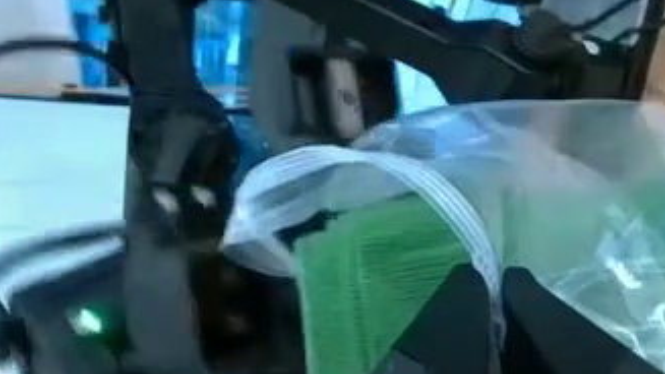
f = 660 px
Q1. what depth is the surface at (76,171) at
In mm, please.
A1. Approx. 2794 millimeters

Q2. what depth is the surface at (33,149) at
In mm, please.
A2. Approx. 2766 millimeters

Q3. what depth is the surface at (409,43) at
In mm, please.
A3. Approx. 498 millimeters

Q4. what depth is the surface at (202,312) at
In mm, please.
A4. Approx. 269 millimeters

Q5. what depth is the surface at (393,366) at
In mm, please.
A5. Approx. 71 millimeters

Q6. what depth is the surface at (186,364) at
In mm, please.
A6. Approx. 277 millimeters

